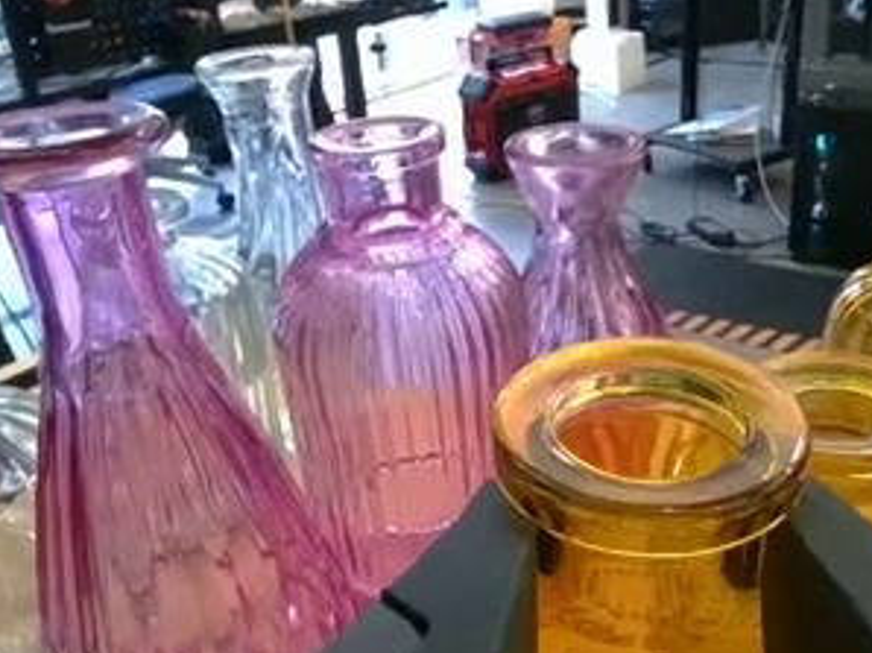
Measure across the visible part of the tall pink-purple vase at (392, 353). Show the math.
True span: about 5.9 cm
Opposite edges: (282, 376), (526, 327)
Span in pixels = sqrt((526 - 282)^2 + (376 - 327)^2) = 249 px
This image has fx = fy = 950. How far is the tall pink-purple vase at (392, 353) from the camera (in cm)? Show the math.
Distance from the camera = focal length * true span / span in pixels = 950 * 5.9 / 249 = 22.5 cm
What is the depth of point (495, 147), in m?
3.55
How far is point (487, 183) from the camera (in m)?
3.56
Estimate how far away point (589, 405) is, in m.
0.10
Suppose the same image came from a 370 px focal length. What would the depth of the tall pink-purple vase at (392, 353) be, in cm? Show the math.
Distance from the camera = focal length * true span / span in pixels = 370 * 5.9 / 249 = 8.8 cm
